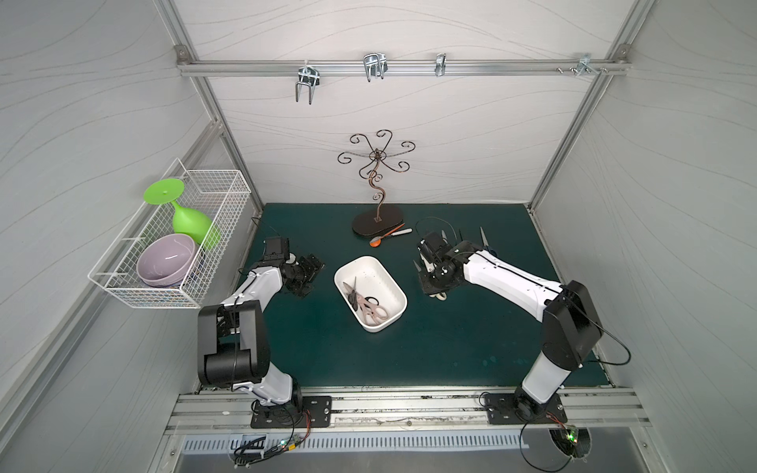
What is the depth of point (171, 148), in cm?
75.3
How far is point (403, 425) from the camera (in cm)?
74.4
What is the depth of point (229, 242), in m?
0.718
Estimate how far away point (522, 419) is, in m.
0.733
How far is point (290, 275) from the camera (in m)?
0.737
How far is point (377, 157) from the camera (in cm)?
94.4
